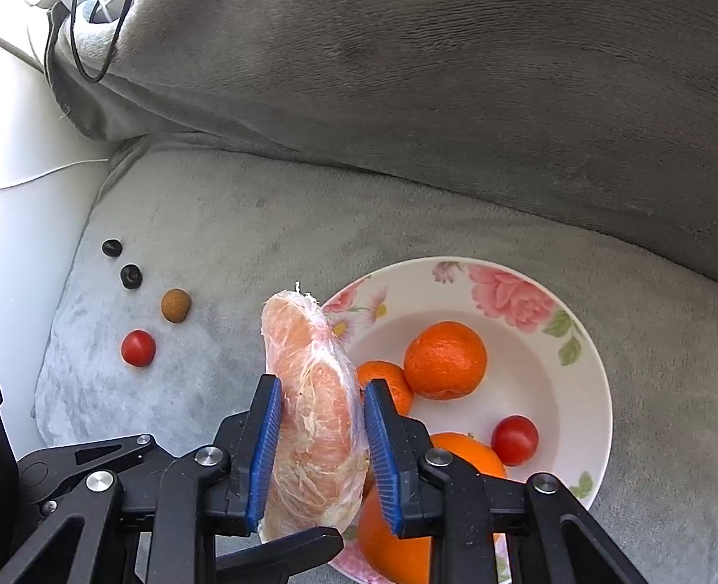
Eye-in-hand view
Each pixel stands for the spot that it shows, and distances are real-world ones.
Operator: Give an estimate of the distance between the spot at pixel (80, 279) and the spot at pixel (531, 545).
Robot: 0.507 m.
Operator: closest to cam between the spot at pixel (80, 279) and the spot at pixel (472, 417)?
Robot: The spot at pixel (472, 417).
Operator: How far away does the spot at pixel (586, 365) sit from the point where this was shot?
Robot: 0.141 m.
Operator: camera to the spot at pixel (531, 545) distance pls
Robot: 0.056 m.
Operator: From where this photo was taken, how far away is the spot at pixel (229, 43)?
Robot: 0.127 m.
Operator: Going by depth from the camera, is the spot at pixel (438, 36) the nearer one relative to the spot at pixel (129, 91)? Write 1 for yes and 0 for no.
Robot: 1
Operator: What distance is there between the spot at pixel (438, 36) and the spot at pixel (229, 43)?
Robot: 0.093 m.
